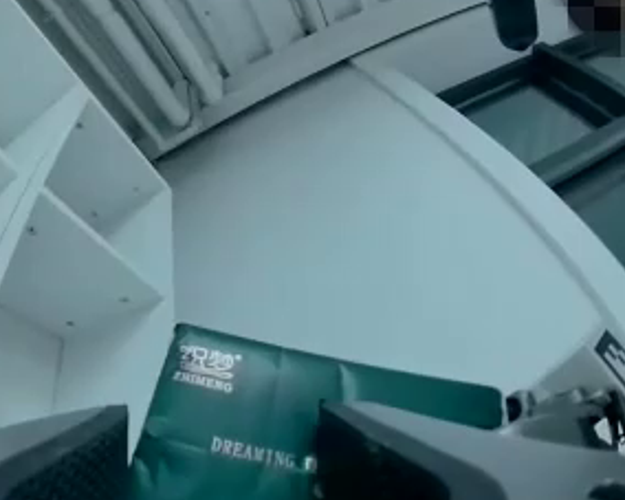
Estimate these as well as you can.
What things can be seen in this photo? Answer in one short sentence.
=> A green package with white lettering, a white shelving unit, a pale wall, ceiling pipes, dark-framed windows and the gripper's dark fingers are in view.
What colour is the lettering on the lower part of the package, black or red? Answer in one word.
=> White
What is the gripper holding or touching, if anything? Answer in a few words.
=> Possibly the package; contact is unclear
Compared with the spot at pixel (14,459), is the green pack at (240,446) farther from the camera? (Y/N)
=> Y
